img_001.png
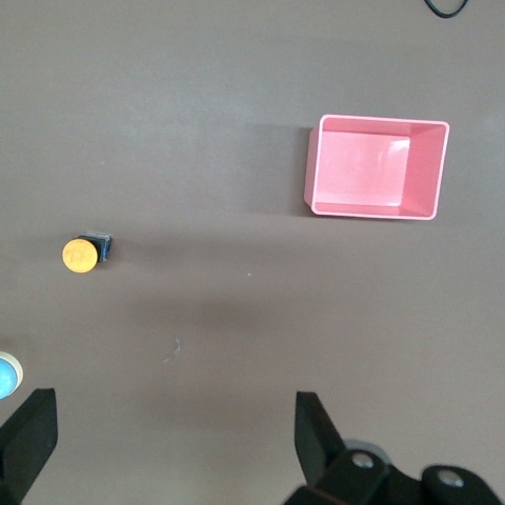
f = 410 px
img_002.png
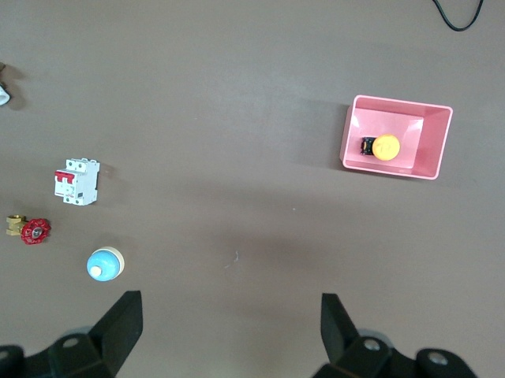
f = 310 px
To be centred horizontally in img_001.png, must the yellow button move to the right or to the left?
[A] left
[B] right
[B]
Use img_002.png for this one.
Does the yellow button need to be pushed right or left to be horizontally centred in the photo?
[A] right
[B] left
[B]
